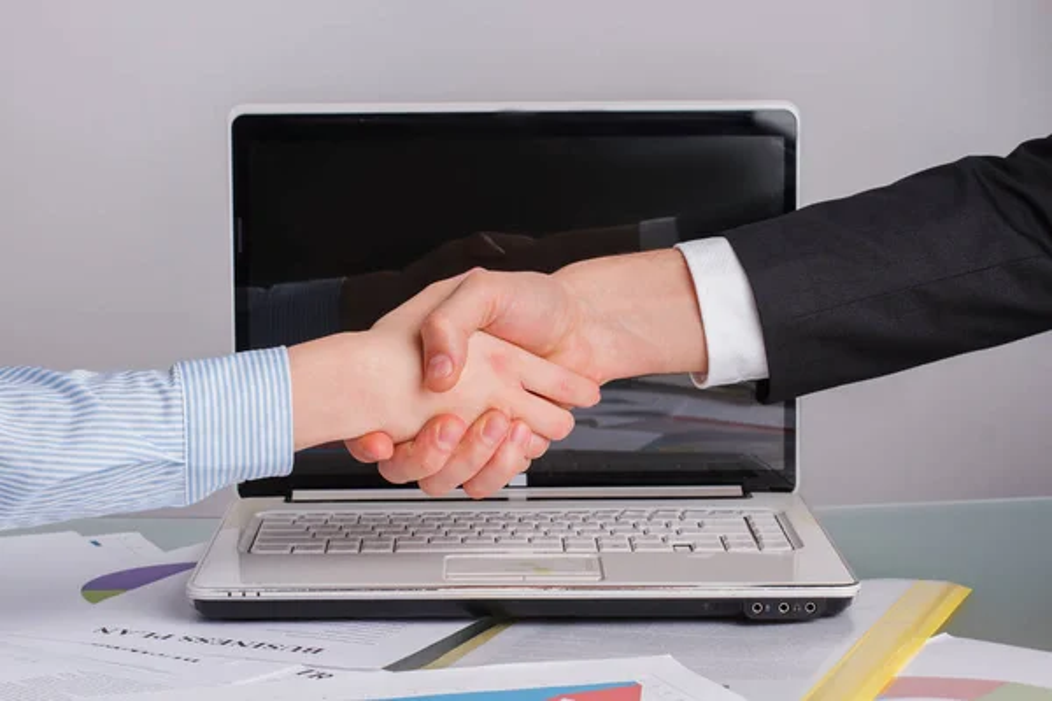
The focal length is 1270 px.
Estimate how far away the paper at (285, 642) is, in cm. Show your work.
Edges: (80, 584), (467, 625)
Physical size ≈ 28.2 cm
Size in pixels = sqrt((467 - 80)^2 + (625 - 584)^2) = 389 px
Distance = focal length * physical size / size in pixels = 1270 * 28.2 / 389 = 92.1 cm
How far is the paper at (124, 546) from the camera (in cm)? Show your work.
Edges: (85, 537), (163, 552)
Physical size ≈ 7.5 cm
Size in pixels = sqrt((163 - 85)^2 + (552 - 537)^2) = 79 px
Distance = focal length * physical size / size in pixels = 1270 * 7.5 / 79 = 120.6 cm
